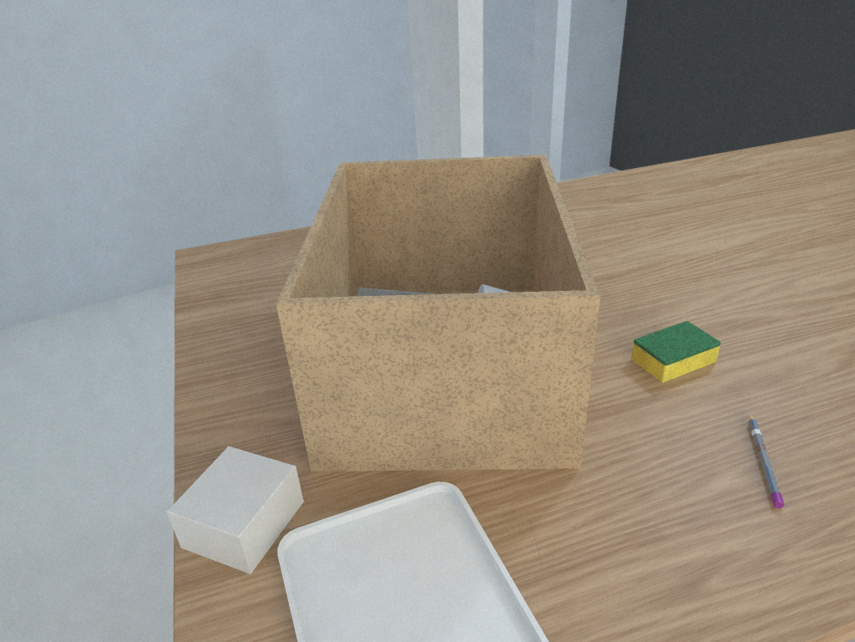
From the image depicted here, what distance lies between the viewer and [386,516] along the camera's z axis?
2.131 feet

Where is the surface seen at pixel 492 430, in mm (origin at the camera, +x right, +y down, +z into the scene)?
(68, 116, 670)

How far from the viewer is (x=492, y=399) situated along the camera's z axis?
2.122 ft

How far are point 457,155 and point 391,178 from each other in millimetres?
903

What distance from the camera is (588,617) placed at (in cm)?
55.0

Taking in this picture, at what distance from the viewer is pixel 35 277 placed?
261.9 centimetres

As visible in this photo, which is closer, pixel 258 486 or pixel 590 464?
pixel 258 486

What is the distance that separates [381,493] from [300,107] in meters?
2.490

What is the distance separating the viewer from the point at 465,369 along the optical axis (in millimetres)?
627

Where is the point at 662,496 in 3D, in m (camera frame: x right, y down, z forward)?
(0.244, 0.182, 0.657)

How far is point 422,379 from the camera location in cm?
63.5

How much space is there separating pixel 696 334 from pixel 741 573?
0.345 m

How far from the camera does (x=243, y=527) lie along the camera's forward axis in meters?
0.581

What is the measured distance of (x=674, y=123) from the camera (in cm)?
339.8

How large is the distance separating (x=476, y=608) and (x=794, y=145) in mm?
1472

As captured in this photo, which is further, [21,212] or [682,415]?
[21,212]

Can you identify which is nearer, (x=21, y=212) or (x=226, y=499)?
(x=226, y=499)
